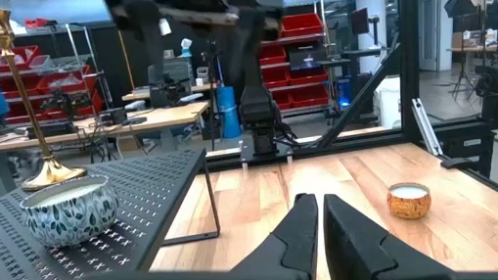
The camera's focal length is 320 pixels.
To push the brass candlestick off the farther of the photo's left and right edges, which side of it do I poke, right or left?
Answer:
left
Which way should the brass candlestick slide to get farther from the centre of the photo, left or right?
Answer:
left
